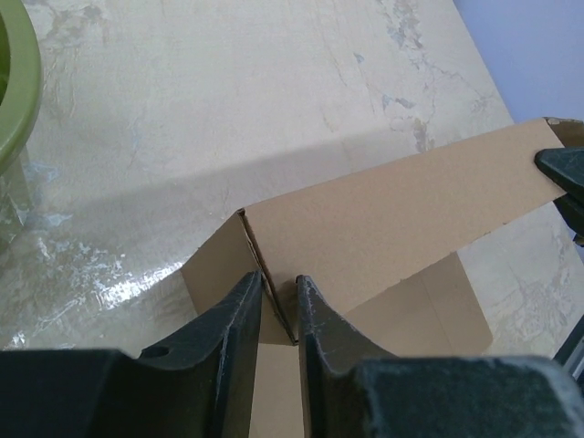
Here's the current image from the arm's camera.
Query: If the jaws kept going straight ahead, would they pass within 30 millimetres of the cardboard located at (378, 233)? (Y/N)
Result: N.
